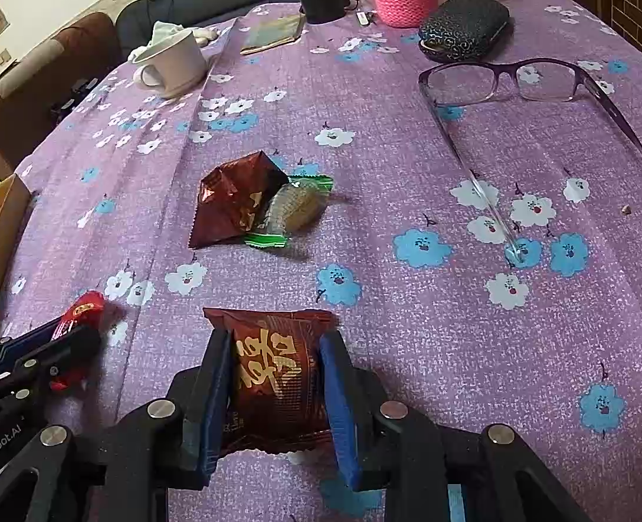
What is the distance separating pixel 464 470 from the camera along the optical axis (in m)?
0.07

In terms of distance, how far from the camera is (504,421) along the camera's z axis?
4.56 inches

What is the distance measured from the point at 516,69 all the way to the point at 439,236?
15.3 centimetres

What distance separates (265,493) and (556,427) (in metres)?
0.12

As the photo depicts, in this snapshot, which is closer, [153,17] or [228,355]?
[228,355]

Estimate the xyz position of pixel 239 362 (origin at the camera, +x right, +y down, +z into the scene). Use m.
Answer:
(-0.025, 0.032, 0.108)

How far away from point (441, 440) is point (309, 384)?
1.89 inches

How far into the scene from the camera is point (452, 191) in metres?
0.19

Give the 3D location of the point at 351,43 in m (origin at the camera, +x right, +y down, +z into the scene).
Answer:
(0.040, -0.233, 0.341)

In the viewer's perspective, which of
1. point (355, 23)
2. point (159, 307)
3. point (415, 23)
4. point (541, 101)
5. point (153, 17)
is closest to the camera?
point (159, 307)

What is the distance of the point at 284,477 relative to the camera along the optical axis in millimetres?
123

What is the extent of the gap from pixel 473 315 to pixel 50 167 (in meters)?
0.50

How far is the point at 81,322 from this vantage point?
16.9 cm

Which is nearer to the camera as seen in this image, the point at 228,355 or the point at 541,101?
the point at 228,355

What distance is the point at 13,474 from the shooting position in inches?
1.70

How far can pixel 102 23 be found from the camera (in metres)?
1.33

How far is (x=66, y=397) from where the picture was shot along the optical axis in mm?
164

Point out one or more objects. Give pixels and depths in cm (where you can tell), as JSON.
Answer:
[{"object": "dark red foil pouch", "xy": [240, 198], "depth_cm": 18.8}, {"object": "green-edged wrapped sweet", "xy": [293, 207], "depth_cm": 18.9}, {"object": "brown snack packet", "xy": [275, 369], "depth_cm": 10.7}, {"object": "dark glasses case", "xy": [464, 27]}]
